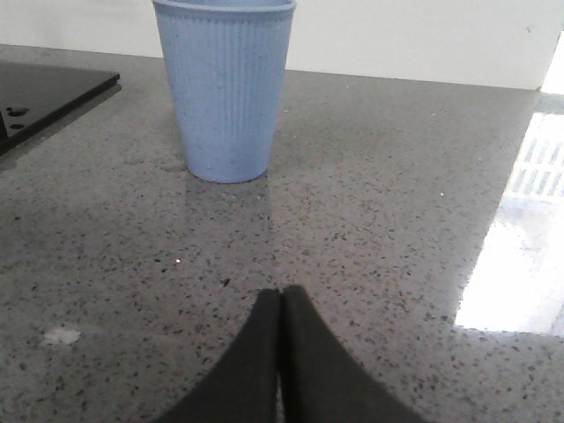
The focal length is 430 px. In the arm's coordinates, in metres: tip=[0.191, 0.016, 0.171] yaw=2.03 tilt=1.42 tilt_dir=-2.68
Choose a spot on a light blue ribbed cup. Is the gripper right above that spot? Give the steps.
Light blue ribbed cup: at (224, 46)
Where the gripper would land: below the image
Error right in the image ~ -0.029 m
Error up in the image ~ 0.145 m
Image right, in the arm's axes = (cos(yaw), sin(yaw)) = (cos(2.03), sin(2.03)) = (-0.443, 0.896)
Image up, in the arm's axes = (-sin(yaw), cos(yaw)) = (-0.896, -0.443)
Move = error right * image right + error up * image up = -0.029 * (-0.443, 0.896) + 0.145 * (-0.896, -0.443) = (-0.117, -0.090) m
Target = tip + move = (0.191, 0.016) + (-0.117, -0.090) = (0.074, -0.074) m
Length of the move = sqrt((-0.117)**2 + (-0.090)**2) = 0.148 m
Lined up (within 0.02 m)? 0.148 >= 0.02, so no
